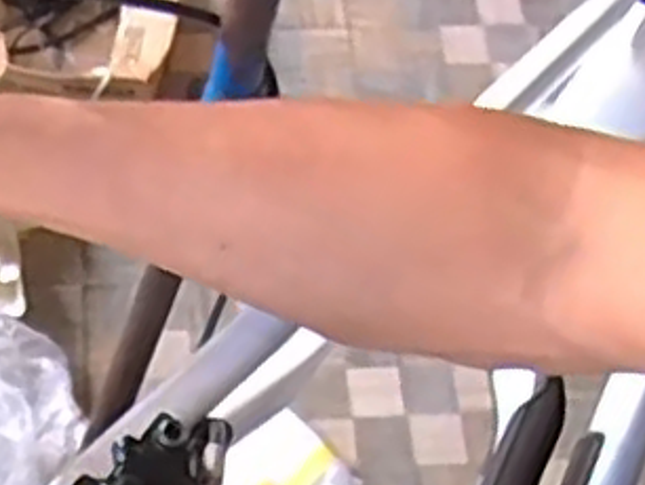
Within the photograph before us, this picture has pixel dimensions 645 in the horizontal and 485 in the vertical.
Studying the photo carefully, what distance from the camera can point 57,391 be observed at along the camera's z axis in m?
1.408

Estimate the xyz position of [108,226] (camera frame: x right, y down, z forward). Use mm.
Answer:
(-75, -6, 419)

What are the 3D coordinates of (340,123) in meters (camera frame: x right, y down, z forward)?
(0.006, -0.039, 0.404)

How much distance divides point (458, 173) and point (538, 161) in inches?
0.98

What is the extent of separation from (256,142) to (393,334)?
0.264ft

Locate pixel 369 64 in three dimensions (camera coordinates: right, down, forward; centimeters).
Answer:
(6.7, -25.6, 176.3)

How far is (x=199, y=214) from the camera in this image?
410 millimetres

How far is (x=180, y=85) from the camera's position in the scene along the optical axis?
1.689 meters

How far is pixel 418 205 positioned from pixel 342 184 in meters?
0.025

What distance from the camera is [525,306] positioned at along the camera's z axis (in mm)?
394

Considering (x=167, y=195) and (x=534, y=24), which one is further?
(x=534, y=24)

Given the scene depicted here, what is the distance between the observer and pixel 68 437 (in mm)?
1381

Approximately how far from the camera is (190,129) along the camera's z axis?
0.408m

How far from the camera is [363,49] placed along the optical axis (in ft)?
5.833

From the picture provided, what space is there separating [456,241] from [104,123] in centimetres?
12.5

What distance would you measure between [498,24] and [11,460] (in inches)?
38.29

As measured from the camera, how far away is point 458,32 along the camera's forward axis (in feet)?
5.952

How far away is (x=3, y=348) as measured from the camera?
1432 millimetres

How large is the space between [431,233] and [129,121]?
0.356ft
